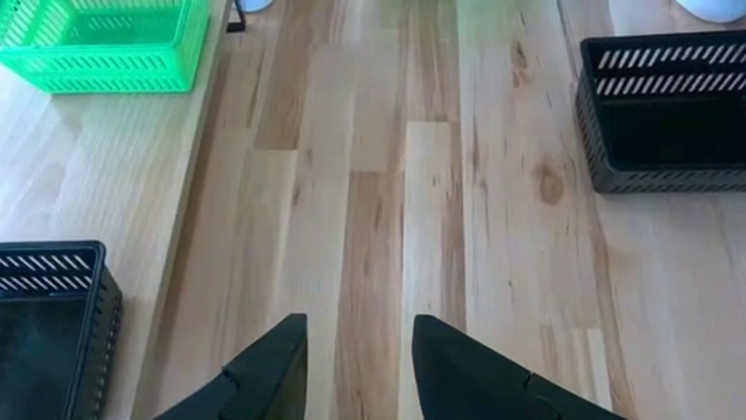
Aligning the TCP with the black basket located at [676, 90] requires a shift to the right.
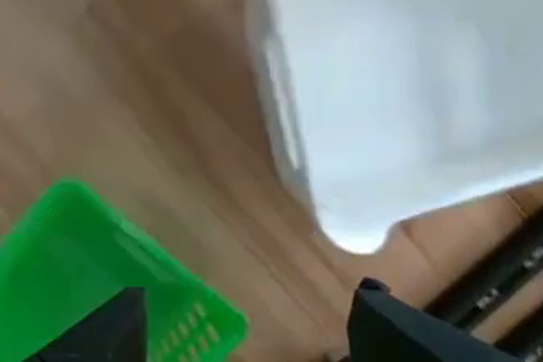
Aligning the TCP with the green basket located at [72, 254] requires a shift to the left.
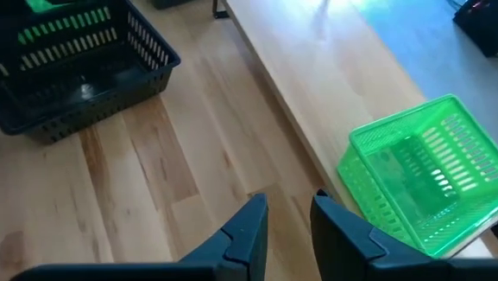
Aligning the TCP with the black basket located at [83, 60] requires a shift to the left.
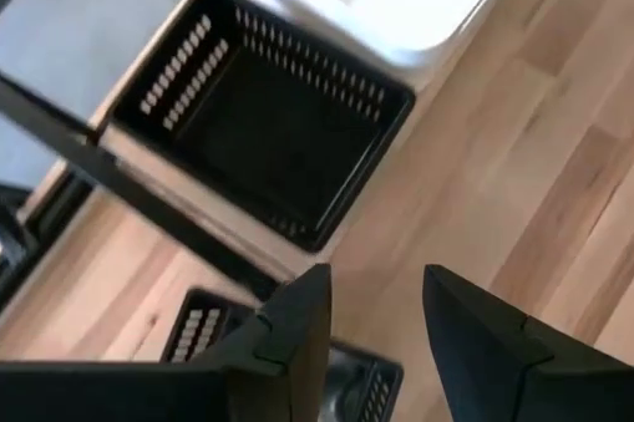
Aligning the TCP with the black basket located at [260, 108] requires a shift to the left.
